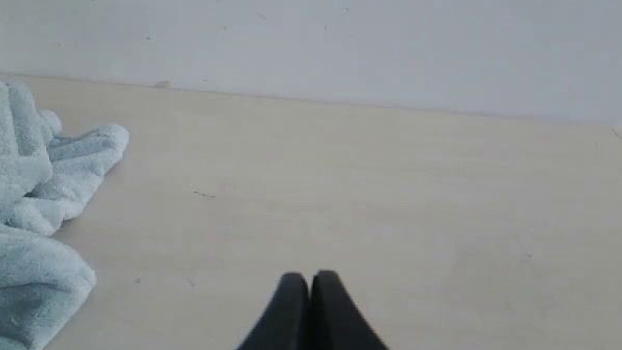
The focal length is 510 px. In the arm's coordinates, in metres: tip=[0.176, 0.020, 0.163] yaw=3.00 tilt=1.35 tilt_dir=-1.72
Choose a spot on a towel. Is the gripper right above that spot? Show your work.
Towel: at (36, 292)
Going straight down, the gripper lands: below the picture
Error right in the picture ≈ -0.172 m
Error up in the picture ≈ 0.156 m
Picture right, in the arm's axes = (cos(yaw), sin(yaw)) = (cos(3.00), sin(3.00)) = (-0.990, 0.141)
Picture up, in the arm's axes = (-sin(yaw), cos(yaw)) = (-0.141, -0.990)
Move = error right × picture right + error up × picture up = -0.172 × (-0.990, 0.141) + 0.156 × (-0.141, -0.990) = (0.148, -0.179) m
Target = tip + move = (0.176, 0.020) + (0.148, -0.179) = (0.324, -0.159) m
Distance to move = √(0.148² + (-0.179)²) = 0.232 m
Lined up (within 0.02 m)? 0.232 ≥ 0.02, so no
